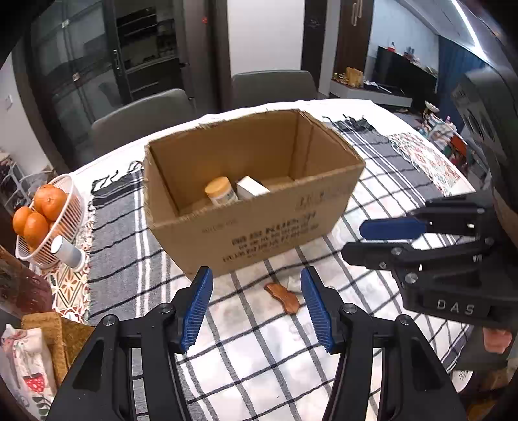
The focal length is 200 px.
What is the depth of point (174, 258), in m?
0.188
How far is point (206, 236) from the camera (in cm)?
17.8
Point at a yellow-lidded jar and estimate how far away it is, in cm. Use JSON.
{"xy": [220, 192], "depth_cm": 28.7}
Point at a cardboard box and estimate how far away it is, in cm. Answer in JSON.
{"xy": [283, 145], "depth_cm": 31.2}
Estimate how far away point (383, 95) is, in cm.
209.8
